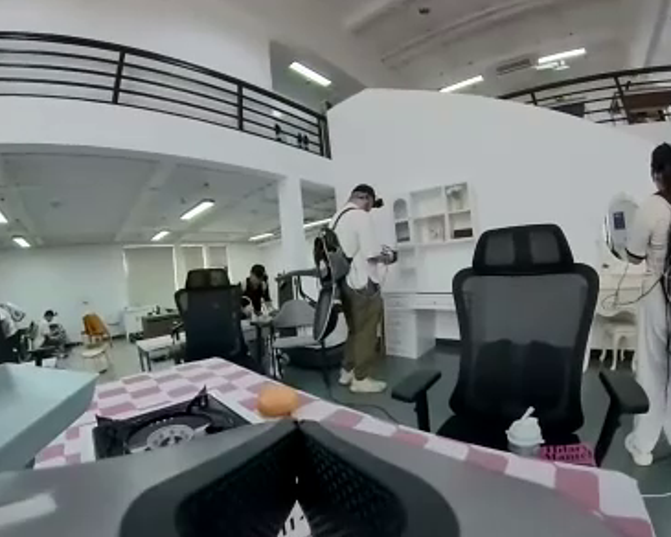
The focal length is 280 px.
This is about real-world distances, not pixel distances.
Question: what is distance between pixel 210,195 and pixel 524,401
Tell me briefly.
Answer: Roughly 4.92 m.

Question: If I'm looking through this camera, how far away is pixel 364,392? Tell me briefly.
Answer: Roughly 2.30 m from the viewpoint.

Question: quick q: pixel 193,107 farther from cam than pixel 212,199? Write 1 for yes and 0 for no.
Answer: 0

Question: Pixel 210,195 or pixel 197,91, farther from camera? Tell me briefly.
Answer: Pixel 210,195, I'd say.

